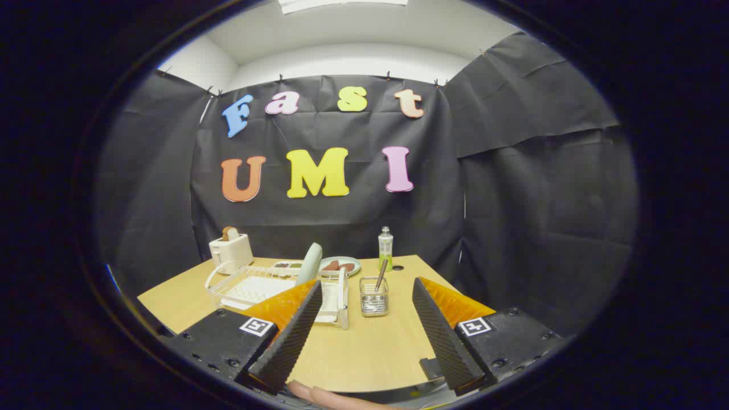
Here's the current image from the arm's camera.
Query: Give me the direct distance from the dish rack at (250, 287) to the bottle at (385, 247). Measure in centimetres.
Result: They're about 55.4 centimetres apart.
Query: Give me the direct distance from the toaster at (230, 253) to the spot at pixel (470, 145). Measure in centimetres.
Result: They're about 137.8 centimetres apart.
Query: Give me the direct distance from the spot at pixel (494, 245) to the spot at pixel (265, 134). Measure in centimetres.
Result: They're about 148.9 centimetres apart.
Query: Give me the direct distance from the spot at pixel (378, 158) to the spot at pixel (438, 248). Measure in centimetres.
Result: They're about 72.3 centimetres apart.
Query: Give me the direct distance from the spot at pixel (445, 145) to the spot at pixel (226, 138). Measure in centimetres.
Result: They're about 145.4 centimetres apart.
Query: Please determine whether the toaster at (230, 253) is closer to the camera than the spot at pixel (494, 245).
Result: yes
